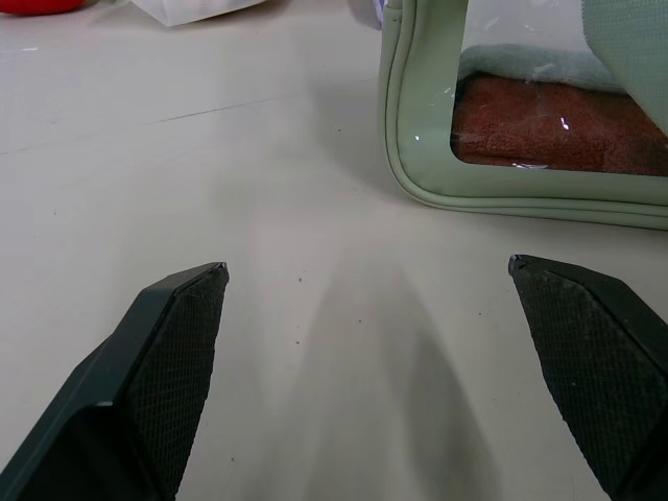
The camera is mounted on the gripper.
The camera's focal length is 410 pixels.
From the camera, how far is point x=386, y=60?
14.8cm
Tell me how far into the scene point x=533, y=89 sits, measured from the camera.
18.0cm
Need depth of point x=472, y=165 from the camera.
16.2cm
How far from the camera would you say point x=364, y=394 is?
12.0cm
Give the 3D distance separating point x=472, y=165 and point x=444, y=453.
10.6cm
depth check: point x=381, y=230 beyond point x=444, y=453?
Yes
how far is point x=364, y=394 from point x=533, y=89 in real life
15.0cm
